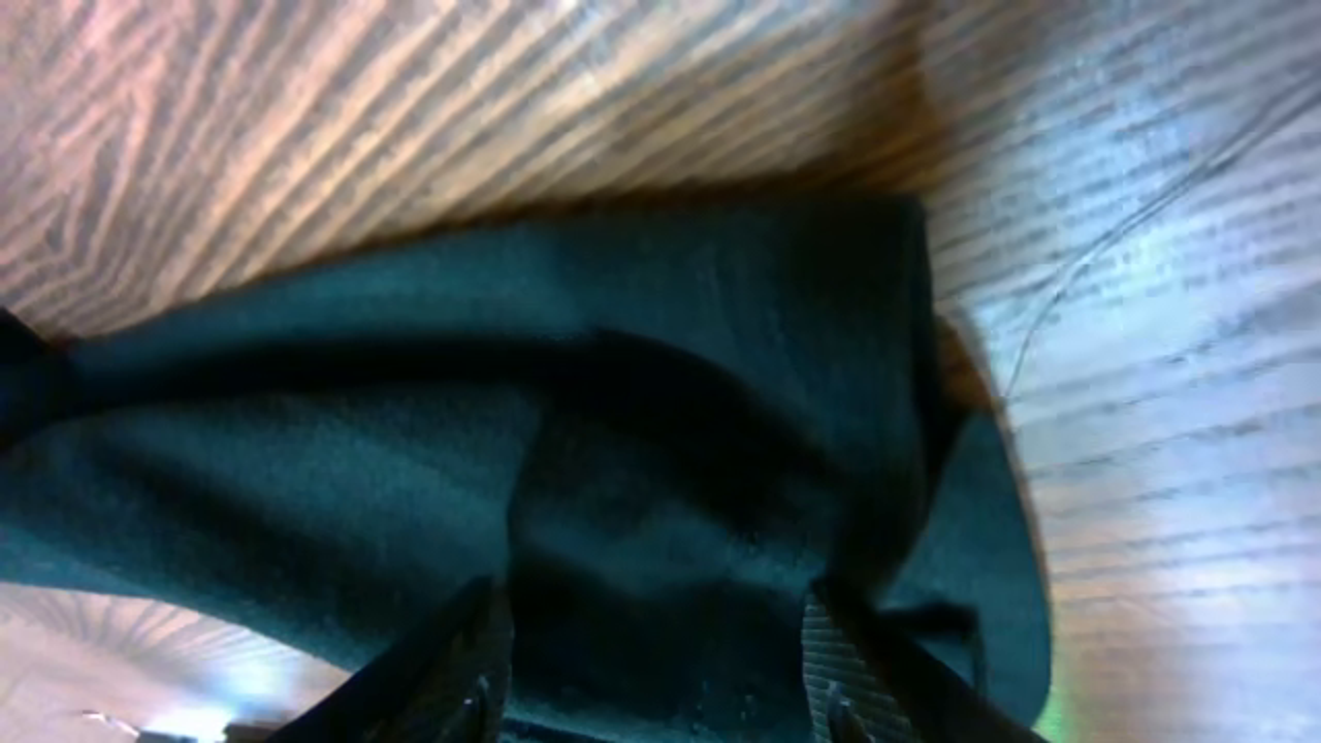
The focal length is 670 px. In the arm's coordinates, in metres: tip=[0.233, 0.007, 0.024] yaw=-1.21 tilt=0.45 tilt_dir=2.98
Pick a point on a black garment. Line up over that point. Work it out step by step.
Black garment: pixel (519, 415)
Where the gripper would land: (679, 514)
Offset right in the picture ≈ -0.028 m
Offset up in the picture ≈ 0.008 m
Picture right, in the arm's axes = (cos(yaw), sin(yaw)) = (cos(-1.21), sin(-1.21)) = (0.353, -0.936)
Picture up, in the arm's axes = (-sin(yaw), cos(yaw)) = (0.936, 0.353)
Move = offset right · picture right + offset up · picture up = -0.028 · (0.353, -0.936) + 0.008 · (0.936, 0.353) = (-0.002, 0.029) m
Goal = tip + move = (0.233, 0.007) + (-0.002, 0.029) = (0.231, 0.036) m
Length of the move = √((-0.002)² + 0.029²) = 0.029 m
Lined up to begin with (within 0.02 m)? 0.029 ≥ 0.02, so no
